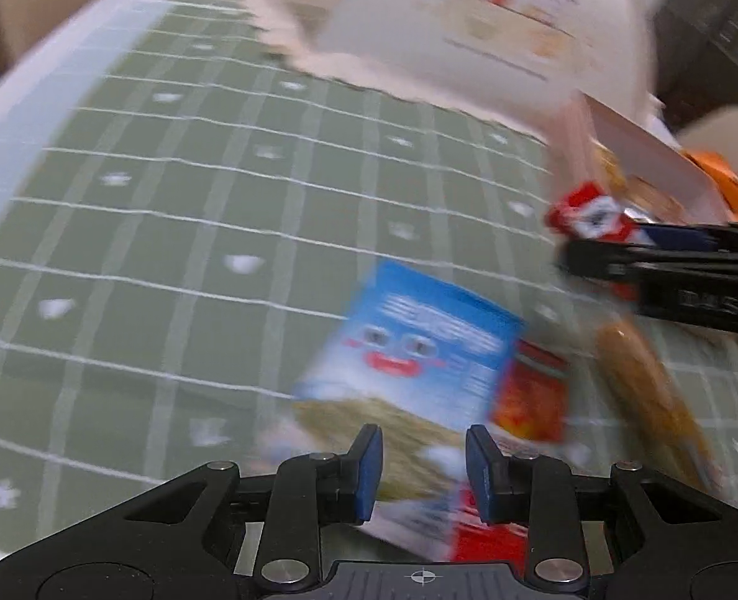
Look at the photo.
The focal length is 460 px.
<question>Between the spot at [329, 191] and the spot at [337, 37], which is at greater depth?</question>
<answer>the spot at [337, 37]</answer>
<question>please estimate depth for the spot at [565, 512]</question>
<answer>about 7.2 centimeters</answer>
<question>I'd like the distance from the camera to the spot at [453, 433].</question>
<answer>about 19.8 centimeters</answer>
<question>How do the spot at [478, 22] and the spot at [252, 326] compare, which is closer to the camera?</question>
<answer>the spot at [252, 326]</answer>
